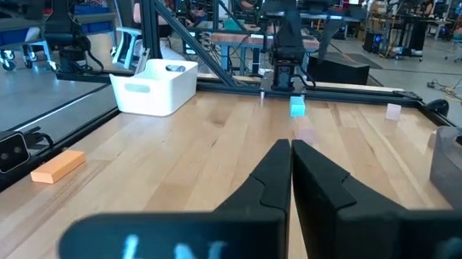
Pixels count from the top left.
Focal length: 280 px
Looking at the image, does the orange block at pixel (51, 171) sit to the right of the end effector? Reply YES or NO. NO
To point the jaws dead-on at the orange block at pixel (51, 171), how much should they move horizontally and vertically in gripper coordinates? 301mm to the left, then 152mm down
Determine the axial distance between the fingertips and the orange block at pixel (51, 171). 215mm
